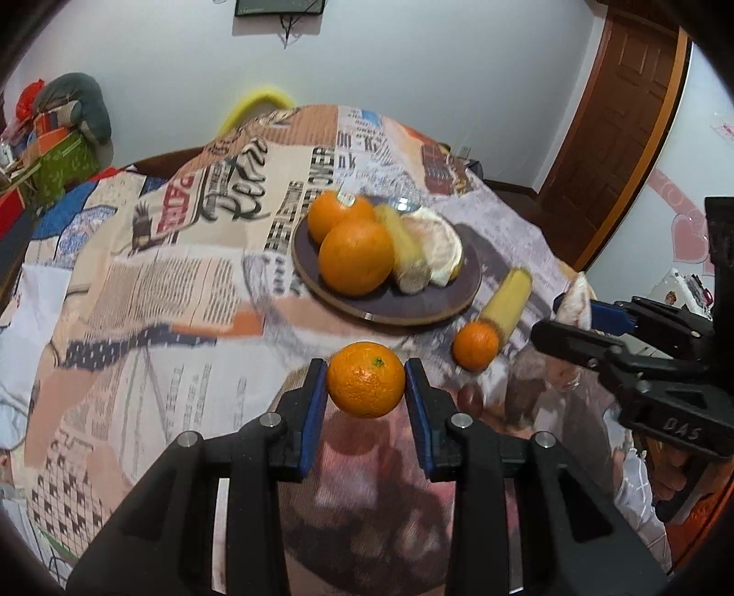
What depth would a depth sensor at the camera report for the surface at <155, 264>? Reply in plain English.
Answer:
21.7cm from the camera.
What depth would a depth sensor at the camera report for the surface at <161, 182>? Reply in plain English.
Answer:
The depth is 64.6cm.
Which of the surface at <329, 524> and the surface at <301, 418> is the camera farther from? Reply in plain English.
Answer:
That would be the surface at <329, 524>.
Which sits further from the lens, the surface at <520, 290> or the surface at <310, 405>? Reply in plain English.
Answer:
The surface at <520, 290>.
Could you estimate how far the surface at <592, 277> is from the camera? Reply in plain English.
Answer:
It's about 109.9cm away.
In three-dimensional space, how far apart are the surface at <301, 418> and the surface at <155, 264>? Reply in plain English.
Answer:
Somewhere around 24.1cm.
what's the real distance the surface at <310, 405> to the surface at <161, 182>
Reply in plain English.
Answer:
It comes to 91.9cm.
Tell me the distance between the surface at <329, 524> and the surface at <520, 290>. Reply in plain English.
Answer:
Approximately 25.6cm.
